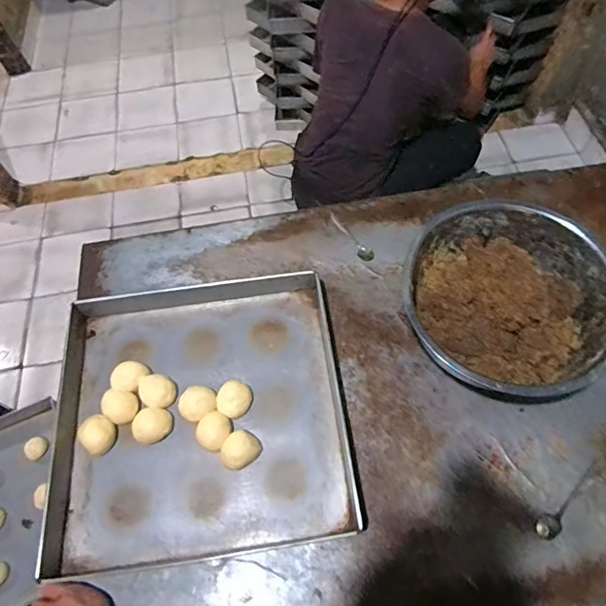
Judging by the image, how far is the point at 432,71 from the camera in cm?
130.6

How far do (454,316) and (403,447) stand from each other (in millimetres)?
241

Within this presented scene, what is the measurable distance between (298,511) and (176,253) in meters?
0.544

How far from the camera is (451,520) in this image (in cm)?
70.5

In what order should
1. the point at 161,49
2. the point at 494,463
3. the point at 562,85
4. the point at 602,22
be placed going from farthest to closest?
the point at 161,49, the point at 562,85, the point at 602,22, the point at 494,463

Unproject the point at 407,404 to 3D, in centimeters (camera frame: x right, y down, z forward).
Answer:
(18.0, 17.5, 77.9)

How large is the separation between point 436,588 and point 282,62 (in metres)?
1.858

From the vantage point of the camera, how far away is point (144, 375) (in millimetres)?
781

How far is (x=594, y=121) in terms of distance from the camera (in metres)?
1.898

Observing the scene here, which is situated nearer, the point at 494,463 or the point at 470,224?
the point at 494,463

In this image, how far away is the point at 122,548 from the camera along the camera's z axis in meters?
0.678

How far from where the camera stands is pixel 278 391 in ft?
2.580

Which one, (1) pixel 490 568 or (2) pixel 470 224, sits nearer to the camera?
(1) pixel 490 568

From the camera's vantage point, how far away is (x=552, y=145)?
2091mm

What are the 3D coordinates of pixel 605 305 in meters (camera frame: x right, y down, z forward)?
(0.490, 0.003, 0.733)

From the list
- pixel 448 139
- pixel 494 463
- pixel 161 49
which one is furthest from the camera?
pixel 161 49

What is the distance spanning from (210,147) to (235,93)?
0.287m

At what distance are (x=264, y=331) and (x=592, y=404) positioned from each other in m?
0.566

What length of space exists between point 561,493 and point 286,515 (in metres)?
0.428

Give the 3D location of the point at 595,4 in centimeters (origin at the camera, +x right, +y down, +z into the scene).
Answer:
(109.7, -112.1, 169.6)

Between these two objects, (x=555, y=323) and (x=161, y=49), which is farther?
(x=161, y=49)

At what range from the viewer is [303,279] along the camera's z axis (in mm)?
843

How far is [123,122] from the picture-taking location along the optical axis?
232.1cm
